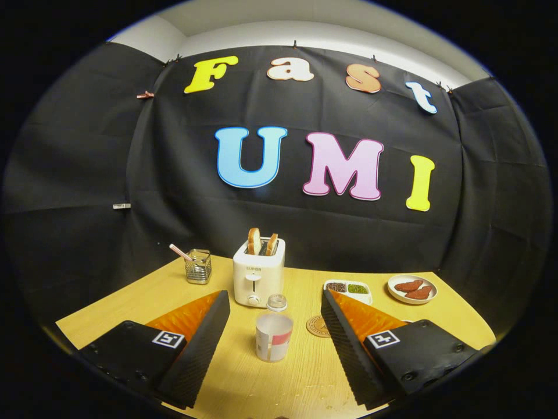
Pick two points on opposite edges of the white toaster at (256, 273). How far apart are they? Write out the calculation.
True size ≈ 12.0 cm
Opposite edges: (233, 273), (283, 273)
Size in pixels = 283 - 233 = 50 px
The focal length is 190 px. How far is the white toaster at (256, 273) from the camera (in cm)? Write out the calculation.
Distance = focal length × true size / size in pixels = 190 × 12.0 / 50 = 45.6 cm
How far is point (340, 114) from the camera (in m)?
0.716
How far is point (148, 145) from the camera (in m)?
0.749
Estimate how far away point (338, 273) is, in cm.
69.3
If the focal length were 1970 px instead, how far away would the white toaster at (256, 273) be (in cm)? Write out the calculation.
Distance = focal length × true size / size in pixels = 1970 × 12.0 / 50 = 472.8 cm
